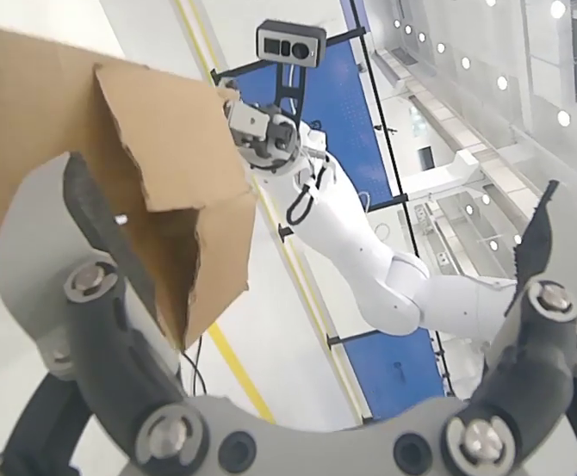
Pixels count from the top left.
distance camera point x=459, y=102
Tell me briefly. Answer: Roughly 713 centimetres.
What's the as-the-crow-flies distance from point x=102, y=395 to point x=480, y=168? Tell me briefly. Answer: 735 centimetres
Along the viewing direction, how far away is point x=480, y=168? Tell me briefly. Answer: Looks like 657 centimetres.
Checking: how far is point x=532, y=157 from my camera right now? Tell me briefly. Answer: I'd say 600 centimetres.
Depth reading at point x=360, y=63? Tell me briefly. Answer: That's 295 centimetres.
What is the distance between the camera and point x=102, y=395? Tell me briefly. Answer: Estimated at 7 centimetres.
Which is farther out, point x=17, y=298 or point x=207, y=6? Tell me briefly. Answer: point x=207, y=6
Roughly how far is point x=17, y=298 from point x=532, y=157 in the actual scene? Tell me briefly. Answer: approx 718 centimetres
